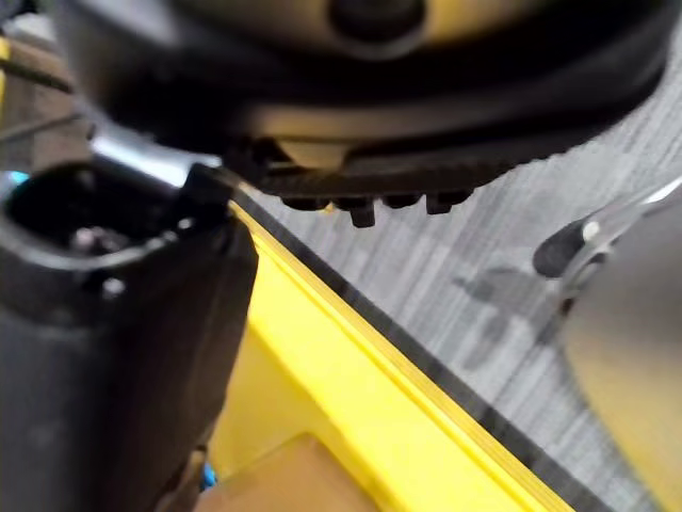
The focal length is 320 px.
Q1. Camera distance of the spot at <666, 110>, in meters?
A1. 0.463m

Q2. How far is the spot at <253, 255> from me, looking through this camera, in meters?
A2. 0.065m

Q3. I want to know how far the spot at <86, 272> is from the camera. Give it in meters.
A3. 0.039m

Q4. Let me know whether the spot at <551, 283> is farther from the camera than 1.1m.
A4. nope

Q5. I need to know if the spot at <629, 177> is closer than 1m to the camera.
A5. yep

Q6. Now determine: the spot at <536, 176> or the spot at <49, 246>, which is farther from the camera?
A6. the spot at <536, 176>

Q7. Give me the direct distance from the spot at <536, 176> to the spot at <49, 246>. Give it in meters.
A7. 0.650m

